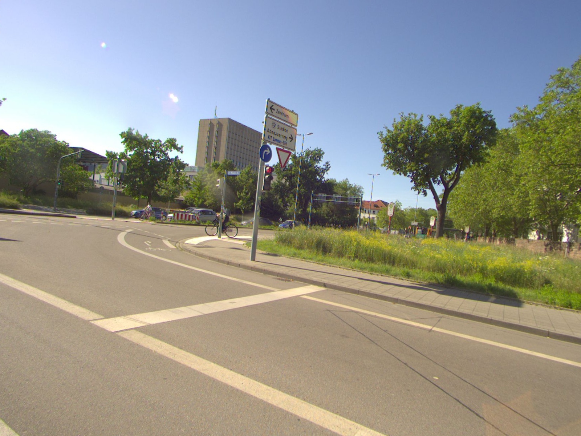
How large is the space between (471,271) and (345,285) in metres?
5.23

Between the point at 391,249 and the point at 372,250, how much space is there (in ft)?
3.15

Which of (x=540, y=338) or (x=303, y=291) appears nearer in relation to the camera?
(x=540, y=338)

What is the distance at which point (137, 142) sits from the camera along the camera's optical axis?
53927 millimetres

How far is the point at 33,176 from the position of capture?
41762 millimetres

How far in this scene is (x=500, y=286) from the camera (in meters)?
10.7

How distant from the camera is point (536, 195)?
34.0 m

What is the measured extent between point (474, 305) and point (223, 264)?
7404 mm

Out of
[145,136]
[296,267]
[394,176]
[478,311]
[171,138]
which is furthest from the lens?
[171,138]

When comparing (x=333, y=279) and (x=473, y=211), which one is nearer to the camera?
(x=333, y=279)

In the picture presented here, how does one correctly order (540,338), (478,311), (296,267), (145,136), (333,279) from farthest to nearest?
(145,136)
(296,267)
(333,279)
(478,311)
(540,338)

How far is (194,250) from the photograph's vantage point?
13.6 metres

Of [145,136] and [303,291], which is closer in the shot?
[303,291]

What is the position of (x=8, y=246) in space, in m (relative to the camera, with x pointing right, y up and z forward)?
(-7.56, -0.74, 9.66)

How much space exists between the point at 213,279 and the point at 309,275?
301 cm

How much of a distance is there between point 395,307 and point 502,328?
2.16 m

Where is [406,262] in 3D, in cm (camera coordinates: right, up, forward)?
(431, -159, 1316)

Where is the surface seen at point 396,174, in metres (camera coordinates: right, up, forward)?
(8.49, 3.29, 28.64)

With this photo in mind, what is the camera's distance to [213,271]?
10.1m

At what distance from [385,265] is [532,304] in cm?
481

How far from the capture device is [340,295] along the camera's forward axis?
875 cm

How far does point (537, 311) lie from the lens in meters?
8.78

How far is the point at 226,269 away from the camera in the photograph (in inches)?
419
